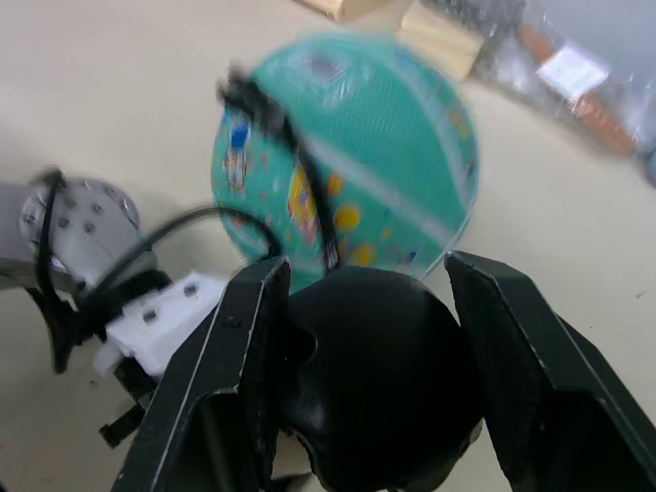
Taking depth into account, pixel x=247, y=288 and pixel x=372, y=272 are 31 mm apart.
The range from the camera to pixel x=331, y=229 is 175 mm.
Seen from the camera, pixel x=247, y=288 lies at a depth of 75 mm.
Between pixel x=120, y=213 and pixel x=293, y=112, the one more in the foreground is pixel x=293, y=112.
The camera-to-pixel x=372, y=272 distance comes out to 94 mm.
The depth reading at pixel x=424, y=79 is 216 mm.
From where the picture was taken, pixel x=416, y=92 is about 209 mm away.
